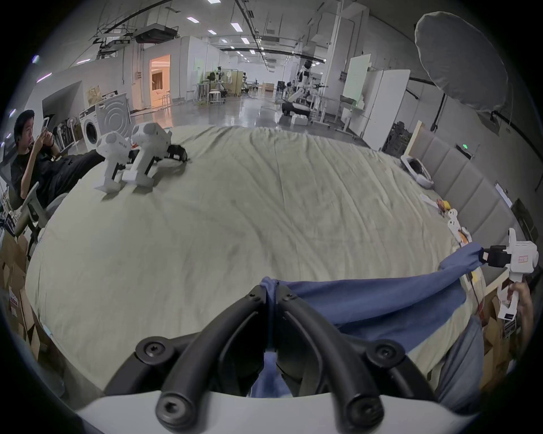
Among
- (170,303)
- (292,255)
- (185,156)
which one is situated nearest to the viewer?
(170,303)

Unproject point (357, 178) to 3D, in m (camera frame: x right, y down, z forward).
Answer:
(0.333, -0.153, 0.552)

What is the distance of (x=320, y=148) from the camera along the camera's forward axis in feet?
2.322

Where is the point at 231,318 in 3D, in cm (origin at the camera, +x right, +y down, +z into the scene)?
(-1.9, 4.9, 6.7)

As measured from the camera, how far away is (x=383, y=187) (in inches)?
21.49

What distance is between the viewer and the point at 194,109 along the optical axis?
3.511 m

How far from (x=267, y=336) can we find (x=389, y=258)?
0.359 meters

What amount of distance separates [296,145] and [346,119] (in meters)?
4.043

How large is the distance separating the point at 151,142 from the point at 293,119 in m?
3.222

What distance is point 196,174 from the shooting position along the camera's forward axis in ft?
1.397

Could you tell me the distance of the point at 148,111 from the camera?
11.999 feet

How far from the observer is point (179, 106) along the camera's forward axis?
386.0 cm

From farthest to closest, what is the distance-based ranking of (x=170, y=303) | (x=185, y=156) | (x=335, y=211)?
(x=185, y=156) → (x=335, y=211) → (x=170, y=303)

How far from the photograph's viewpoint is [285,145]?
66.5 centimetres

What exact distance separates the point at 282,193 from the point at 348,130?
163.74 inches

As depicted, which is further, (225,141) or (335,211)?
(225,141)

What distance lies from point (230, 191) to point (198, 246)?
0.167m

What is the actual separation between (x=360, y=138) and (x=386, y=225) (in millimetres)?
3611

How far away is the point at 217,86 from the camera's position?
4323mm

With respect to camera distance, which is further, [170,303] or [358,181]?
[358,181]

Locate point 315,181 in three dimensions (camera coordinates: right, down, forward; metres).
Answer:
(0.136, -0.113, 0.476)

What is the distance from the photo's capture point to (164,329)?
0.167 meters

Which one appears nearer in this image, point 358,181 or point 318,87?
point 358,181
